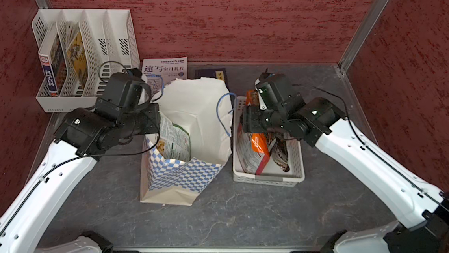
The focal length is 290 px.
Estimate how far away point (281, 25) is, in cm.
111.7
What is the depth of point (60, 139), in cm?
44.9
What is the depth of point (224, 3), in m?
1.04
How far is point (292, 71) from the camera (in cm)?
121.6
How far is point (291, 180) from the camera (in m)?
0.85
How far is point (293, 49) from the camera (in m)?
1.22
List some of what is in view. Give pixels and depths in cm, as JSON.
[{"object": "yellow magazine in rack", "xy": [76, 50], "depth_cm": 100.5}, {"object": "blue white book in rack", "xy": [51, 55], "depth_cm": 94.4}]
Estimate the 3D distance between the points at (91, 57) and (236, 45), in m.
0.58
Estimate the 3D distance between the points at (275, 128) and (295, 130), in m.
0.10
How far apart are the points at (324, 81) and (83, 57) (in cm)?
95.9
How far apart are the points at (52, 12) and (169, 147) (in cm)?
65.7
